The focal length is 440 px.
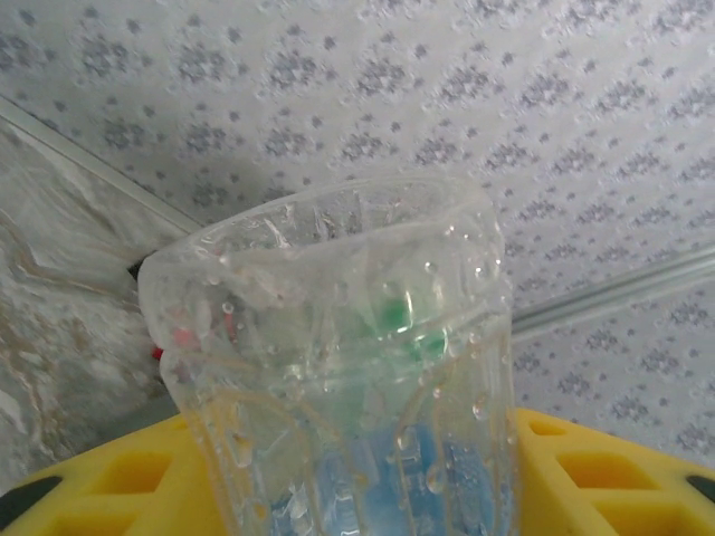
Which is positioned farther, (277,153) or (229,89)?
(277,153)

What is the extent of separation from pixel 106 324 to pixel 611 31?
0.554 meters

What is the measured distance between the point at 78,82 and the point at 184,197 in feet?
0.544

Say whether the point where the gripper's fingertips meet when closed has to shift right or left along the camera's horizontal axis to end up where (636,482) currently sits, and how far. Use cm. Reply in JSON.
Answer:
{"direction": "right", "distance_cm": 4.1}

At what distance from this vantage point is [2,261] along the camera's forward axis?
0.359 metres

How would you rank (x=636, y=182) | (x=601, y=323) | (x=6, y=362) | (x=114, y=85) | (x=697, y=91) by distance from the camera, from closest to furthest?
(x=6, y=362)
(x=114, y=85)
(x=697, y=91)
(x=636, y=182)
(x=601, y=323)

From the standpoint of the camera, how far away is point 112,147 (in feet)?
1.590

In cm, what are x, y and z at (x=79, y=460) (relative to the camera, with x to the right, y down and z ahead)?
(-4.5, 3.0, 6.9)

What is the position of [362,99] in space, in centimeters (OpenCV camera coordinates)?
(0.0, -17.6, 45.6)

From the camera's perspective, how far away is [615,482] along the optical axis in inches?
2.75

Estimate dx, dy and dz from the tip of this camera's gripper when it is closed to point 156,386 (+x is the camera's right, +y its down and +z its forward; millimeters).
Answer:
(-203, 81, 335)

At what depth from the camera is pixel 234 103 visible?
17.79 inches

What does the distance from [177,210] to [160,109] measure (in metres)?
0.139

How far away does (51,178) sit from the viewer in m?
0.421

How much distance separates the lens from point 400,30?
40.3 centimetres

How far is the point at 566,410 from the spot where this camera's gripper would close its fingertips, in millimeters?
728

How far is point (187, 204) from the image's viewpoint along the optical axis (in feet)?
1.839

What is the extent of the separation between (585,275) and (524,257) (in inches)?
5.29

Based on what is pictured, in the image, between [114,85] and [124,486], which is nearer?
[124,486]

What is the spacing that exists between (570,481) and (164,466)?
0.062 meters

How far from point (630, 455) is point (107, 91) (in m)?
0.512

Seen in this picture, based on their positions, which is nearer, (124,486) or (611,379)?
(124,486)

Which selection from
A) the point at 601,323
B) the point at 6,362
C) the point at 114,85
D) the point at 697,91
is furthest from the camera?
the point at 601,323

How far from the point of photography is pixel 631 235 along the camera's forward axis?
655 millimetres

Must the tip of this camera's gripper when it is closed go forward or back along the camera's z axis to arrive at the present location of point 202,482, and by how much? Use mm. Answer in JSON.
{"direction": "back", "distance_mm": 19}

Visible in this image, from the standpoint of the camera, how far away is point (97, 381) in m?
0.385

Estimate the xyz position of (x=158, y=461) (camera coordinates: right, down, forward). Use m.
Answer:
(-0.033, 0.031, 0.069)
